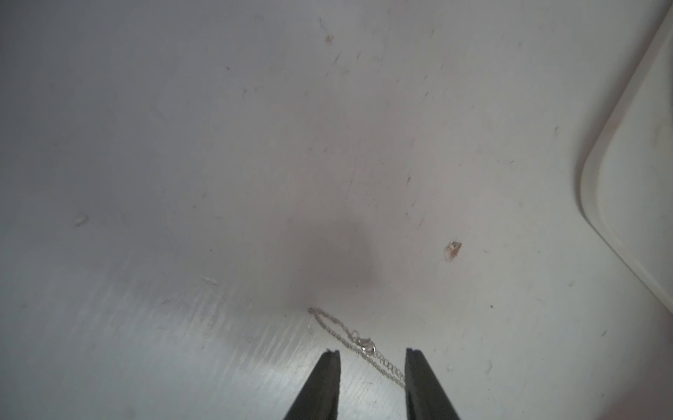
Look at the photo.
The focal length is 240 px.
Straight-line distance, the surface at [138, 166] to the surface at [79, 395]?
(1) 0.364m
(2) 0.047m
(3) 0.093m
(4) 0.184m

3

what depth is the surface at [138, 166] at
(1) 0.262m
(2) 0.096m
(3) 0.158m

2

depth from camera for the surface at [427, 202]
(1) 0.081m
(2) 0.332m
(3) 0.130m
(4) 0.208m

3

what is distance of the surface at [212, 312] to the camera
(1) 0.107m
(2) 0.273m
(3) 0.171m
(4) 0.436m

1

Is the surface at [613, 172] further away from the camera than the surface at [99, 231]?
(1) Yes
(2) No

1

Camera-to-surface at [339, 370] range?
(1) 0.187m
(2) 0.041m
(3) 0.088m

3

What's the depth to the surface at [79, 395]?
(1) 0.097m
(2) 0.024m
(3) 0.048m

1

